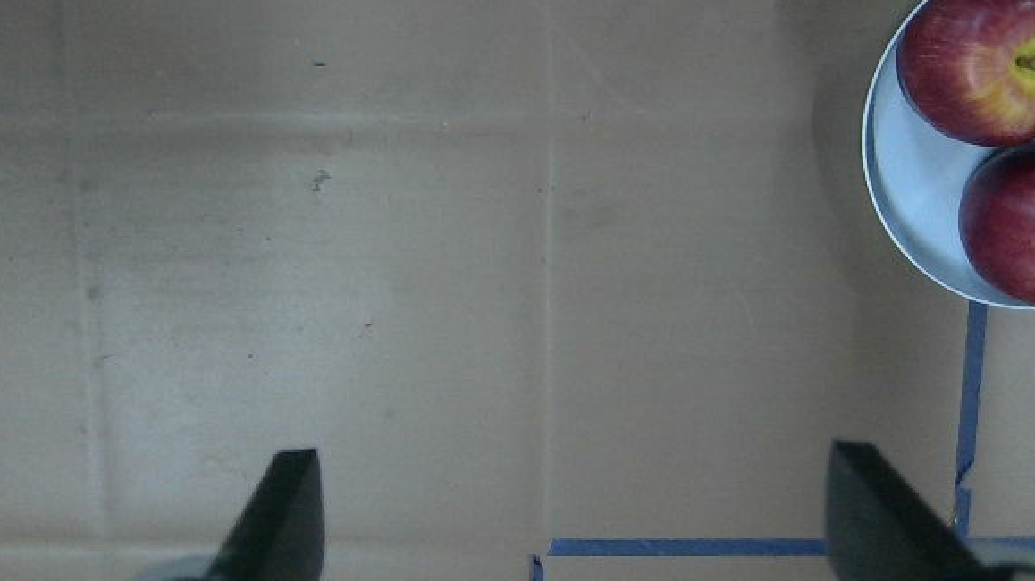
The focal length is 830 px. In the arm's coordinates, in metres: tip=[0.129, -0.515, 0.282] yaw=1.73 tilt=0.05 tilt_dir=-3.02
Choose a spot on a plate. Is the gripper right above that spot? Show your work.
Plate: pixel (919, 170)
Where the gripper would land: (534, 246)
Gap right in the image ≈ 0.198 m
Gap up in the image ≈ 0.037 m
Image right, in the arm's axes = (cos(yaw), sin(yaw)) = (cos(1.73), sin(1.73)) = (-0.159, 0.987)
Image up, in the arm's axes = (-sin(yaw), cos(yaw)) = (-0.987, -0.159)
Move = gap right × image right + gap up × image up = 0.198 × (-0.159, 0.987) + 0.037 × (-0.987, -0.159) = (-0.068, 0.190) m
New position = tip + move = (0.129, -0.515) + (-0.068, 0.190) = (0.061, -0.325) m
Length of the move = √((-0.068)² + 0.190²) = 0.202 m
Lined up (within 0.02 m)? 0.202 ≥ 0.02, so no
